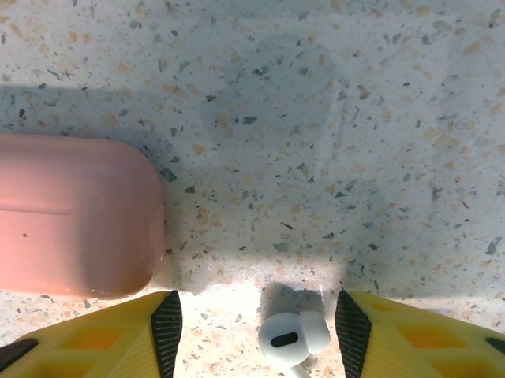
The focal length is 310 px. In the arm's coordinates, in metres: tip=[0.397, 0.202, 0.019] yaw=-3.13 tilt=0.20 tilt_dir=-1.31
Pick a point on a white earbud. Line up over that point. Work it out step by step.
White earbud: pixel (289, 336)
Where the gripper would land: (259, 292)
Offset right in the image ≈ 0.009 m
Offset up in the image ≈ -0.007 m
Image right, in the arm's axes = (cos(yaw), sin(yaw)) = (cos(-3.13), sin(-3.13)) = (-1.000, -0.012)
Image up, in the arm's axes = (-sin(yaw), cos(yaw)) = (0.012, -1.000)
Move = offset right × image right + offset up × image up = 0.009 × (-1.000, -0.012) + (-0.007) × (0.012, -1.000) = (-0.009, 0.007) m
New position = tip + move = (0.397, 0.202) + (-0.009, 0.007) = (0.388, 0.209) m
Distance to move = √((-0.009)² + 0.007²) = 0.011 m
Lined up before moving (within 0.02 m)? 0.011 < 0.02, so yes
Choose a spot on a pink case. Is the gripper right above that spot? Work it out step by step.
Pink case: pixel (81, 200)
Where the gripper would land: (259, 292)
Offset right in the image ≈ -0.041 m
Offset up in the image ≈ 0.037 m
Image right, in the arm's axes = (cos(yaw), sin(yaw)) = (cos(-3.13), sin(-3.13)) = (-1.000, -0.012)
Image up, in the arm's axes = (-sin(yaw), cos(yaw)) = (0.012, -1.000)
Move = offset right × image right + offset up × image up = -0.041 × (-1.000, -0.012) + 0.037 × (0.012, -1.000) = (0.041, -0.037) m
New position = tip + move = (0.397, 0.202) + (0.041, -0.037) = (0.438, 0.165) m
Distance to move = √(0.041² + (-0.037)²) = 0.055 m
Lined up (within 0.02 m)? 0.055 ≥ 0.02, so no
